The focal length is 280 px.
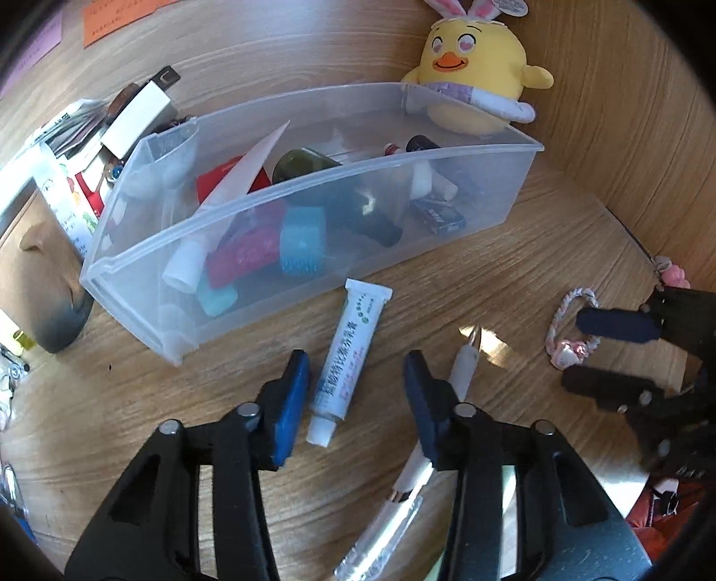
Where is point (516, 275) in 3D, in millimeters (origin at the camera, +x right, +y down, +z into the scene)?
(106, -9, 163)

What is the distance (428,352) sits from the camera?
13.2 centimetres

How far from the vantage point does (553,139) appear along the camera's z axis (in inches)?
10.48

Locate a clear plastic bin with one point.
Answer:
(488, 154)

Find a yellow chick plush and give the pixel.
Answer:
[475,81]

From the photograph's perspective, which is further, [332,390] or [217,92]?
[217,92]

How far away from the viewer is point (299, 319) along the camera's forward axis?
14.3 cm

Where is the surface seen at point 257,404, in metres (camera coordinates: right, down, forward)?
(-0.032, 0.037, 0.078)

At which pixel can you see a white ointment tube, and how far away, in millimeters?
[350,353], 119 millimeters

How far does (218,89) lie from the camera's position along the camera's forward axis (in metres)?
0.221

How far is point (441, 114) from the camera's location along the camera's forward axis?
20.4cm

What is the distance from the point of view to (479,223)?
0.582ft

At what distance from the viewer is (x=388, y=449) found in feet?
0.342

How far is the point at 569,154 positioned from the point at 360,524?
43.3 cm

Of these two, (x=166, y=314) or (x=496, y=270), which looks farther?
(x=496, y=270)

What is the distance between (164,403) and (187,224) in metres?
0.099

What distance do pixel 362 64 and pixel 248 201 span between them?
33.6cm

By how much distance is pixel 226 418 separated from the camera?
70 mm

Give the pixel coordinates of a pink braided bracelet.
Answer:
[566, 335]

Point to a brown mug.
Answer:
(40, 268)

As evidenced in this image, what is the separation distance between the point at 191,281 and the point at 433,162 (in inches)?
4.46

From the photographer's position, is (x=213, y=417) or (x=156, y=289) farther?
(x=213, y=417)

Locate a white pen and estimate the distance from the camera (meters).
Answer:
(461, 371), 0.115 meters
